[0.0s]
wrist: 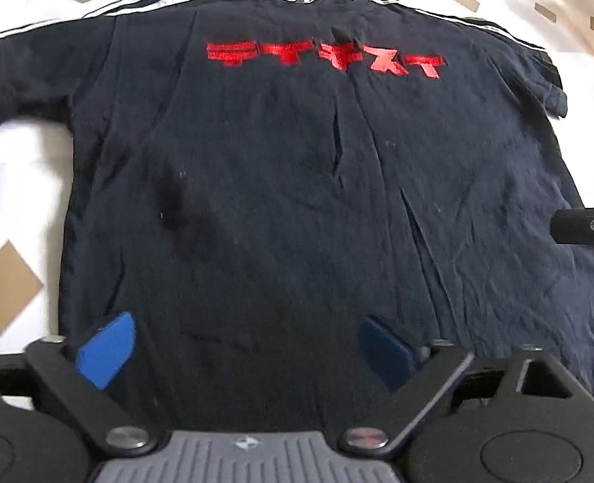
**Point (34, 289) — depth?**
8.0 inches

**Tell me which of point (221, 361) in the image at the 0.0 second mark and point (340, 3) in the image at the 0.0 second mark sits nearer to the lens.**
Point (221, 361) in the image at the 0.0 second mark

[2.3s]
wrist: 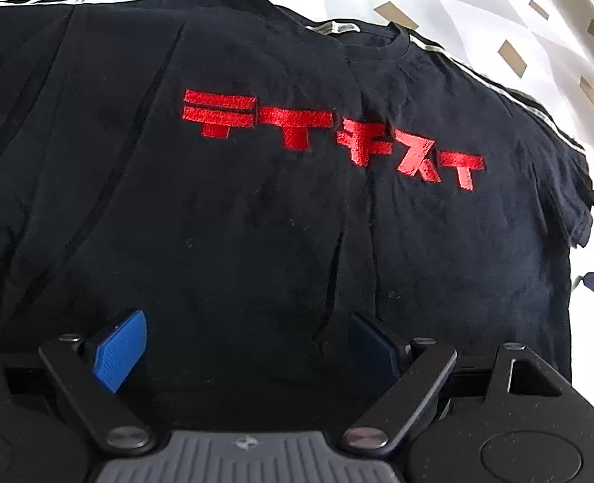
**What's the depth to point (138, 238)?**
7.3 inches

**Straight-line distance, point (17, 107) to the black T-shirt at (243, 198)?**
5.4 inches

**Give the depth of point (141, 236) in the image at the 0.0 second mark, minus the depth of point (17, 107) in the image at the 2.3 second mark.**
2.1 inches

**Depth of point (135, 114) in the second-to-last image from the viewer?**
10.1 inches

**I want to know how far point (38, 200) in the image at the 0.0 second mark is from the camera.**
8.9 inches

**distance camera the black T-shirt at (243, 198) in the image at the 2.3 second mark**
8.3 inches

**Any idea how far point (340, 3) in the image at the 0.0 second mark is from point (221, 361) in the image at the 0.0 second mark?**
14.6 inches

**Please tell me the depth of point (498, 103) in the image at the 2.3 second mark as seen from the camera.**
13.0 inches

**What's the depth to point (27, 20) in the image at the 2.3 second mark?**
7.4 inches

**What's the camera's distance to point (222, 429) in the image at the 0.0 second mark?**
7.7 inches

